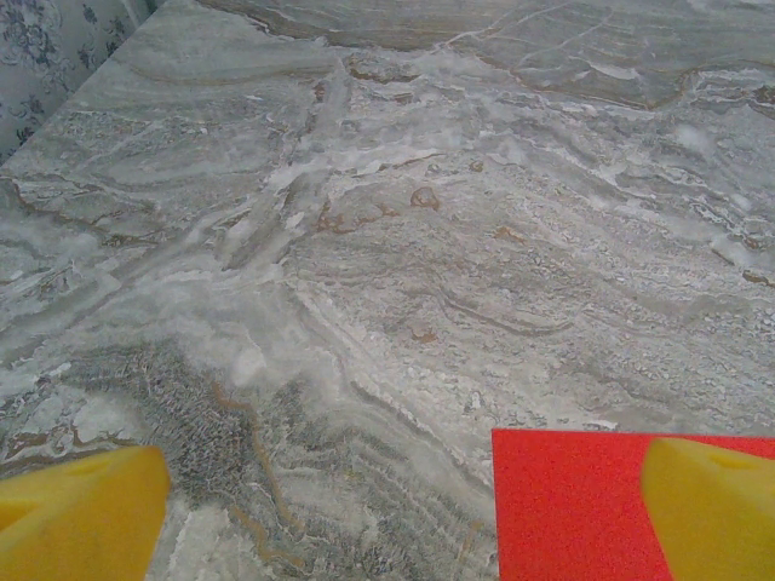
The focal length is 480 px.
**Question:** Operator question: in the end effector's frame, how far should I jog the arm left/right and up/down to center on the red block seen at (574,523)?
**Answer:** 5.1 cm right, 4.9 cm down.

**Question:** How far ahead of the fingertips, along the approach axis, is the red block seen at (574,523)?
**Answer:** ~2.7 cm.

